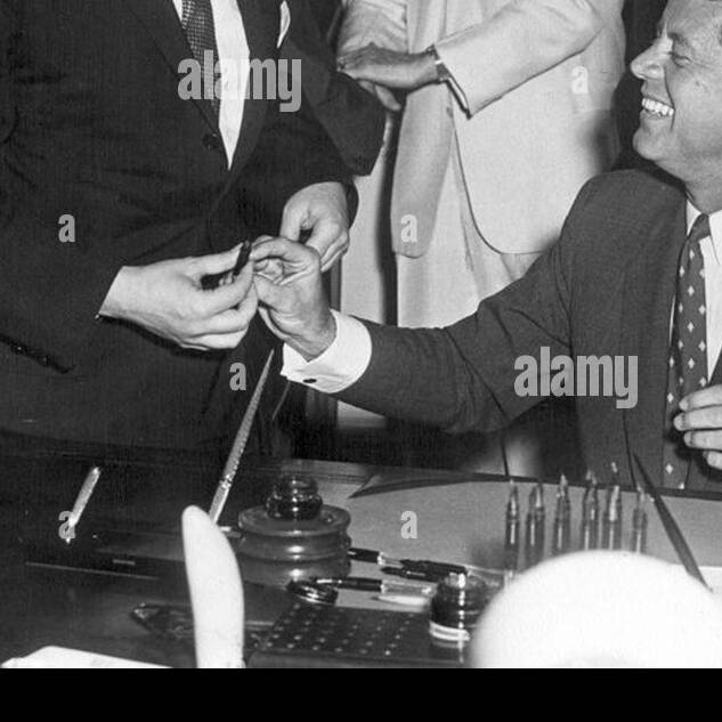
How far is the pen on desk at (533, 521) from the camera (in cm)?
177.3
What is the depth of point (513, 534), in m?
1.76
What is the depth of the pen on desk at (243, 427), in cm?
192.6
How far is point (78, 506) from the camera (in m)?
1.88
